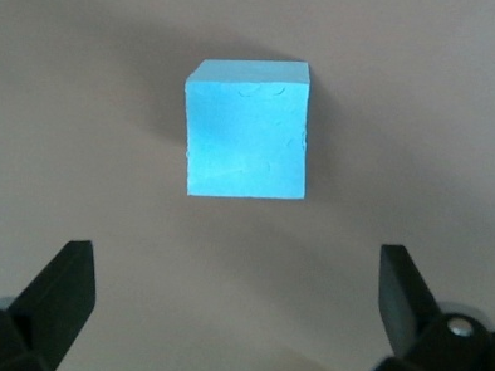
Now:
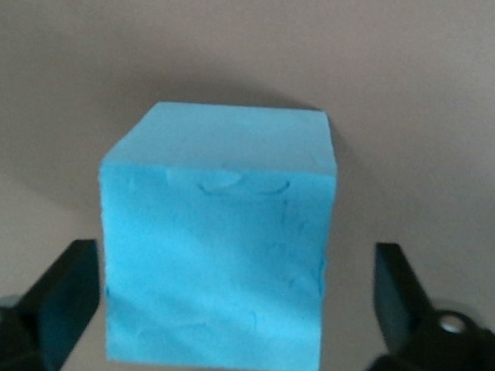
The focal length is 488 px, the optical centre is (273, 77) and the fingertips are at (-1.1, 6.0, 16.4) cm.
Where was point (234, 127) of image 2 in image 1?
[253, 69]
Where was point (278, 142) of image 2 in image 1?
[278, 74]
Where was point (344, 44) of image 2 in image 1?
[318, 20]
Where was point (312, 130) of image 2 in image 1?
[298, 69]
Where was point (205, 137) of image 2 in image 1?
[237, 72]
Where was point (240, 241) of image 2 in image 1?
[260, 121]
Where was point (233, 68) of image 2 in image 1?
[250, 37]
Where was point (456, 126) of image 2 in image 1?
[388, 69]
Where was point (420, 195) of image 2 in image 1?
[368, 114]
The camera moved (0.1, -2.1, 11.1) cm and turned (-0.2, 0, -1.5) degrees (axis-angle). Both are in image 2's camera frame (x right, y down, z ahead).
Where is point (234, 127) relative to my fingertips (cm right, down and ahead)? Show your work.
Match in image 1: (253, 69)
Lens distortion: small
Without the rotation = (253, 69) rotated by (0.2, 0, 1.5) degrees = (253, 67)
Parallax in y = 67 − 127 = -60 px
Pixels from centre = 67 − 77 = -10 px
Depth = (focal length × move down − pixels from centre × move ahead) ÷ parallax = (488 × (-2.1) − (-10) × 11.1) ÷ (-60) = (-1024.8 − (-111)) ÷ (-60) = -913.8 ÷ (-60) = 15.2 cm
Right of the camera = (x − centre x) × depth ÷ focal length = (234 − 273) × 15.2 ÷ 488 = -1.2 cm
Down from the camera = (y − centre y) × depth ÷ focal length = (127 − 77) × 15.2 ÷ 488 = 1.6 cm
Offset = (right, down, depth) − fingertips = (-1.2, 1.6, 15.2) − (-1.1, 6.0, 16.4) = (-0.1, -4.4, -1.2) cm
If I closed now, would that point be between the fingertips? no
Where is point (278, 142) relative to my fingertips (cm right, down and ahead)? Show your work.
Match in image 1: (278, 74)
Lens distortion: small
Without the rotation = (278, 74) rotated by (0.2, 0, 1.5) degrees = (278, 72)
Parallax in y = 72 − 142 = -70 px
Pixels from centre = 72 − 77 = -5 px
Depth = (focal length × move down − pixels from centre × move ahead) ÷ parallax = (488 × (-2.1) − (-5) × 11.1) ÷ (-70) = (-1024.8 − (-55.5)) ÷ (-70) = -969.3 ÷ (-70) = 13.8 cm
Right of the camera = (x − centre x) × depth ÷ focal length = (278 − 273) × 13.8 ÷ 488 = 0.1 cm
Down from the camera = (y − centre y) × depth ÷ focal length = (142 − 77) × 13.8 ÷ 488 = 1.8 cm
Offset = (right, down, depth) − fingertips = (0.1, 1.8, 13.8) − (-1.1, 6.0, 16.4) = (1.2, -4.2, -2.6) cm
If I closed now, would that point be between the fingertips? no
